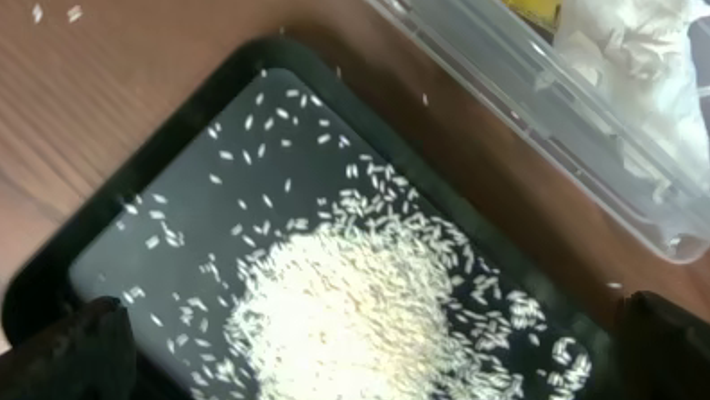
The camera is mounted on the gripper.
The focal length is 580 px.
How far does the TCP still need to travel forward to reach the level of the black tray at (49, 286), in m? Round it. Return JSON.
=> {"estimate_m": 0.15}
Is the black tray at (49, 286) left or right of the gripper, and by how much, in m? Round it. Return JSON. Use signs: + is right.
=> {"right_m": -0.16}
